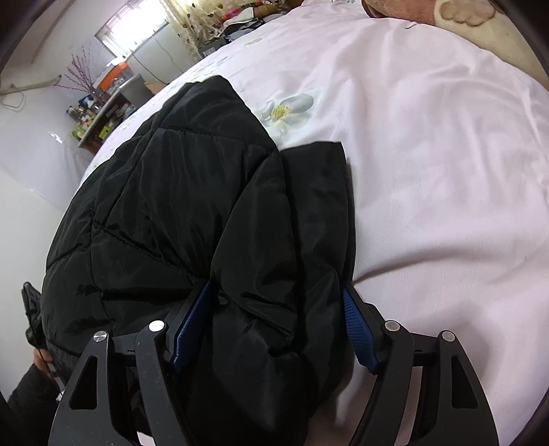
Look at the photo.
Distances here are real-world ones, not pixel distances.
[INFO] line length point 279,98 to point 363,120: 0.123 m
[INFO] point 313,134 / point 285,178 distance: 0.074 m
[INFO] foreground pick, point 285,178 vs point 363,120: point 285,178
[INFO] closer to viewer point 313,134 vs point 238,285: point 238,285
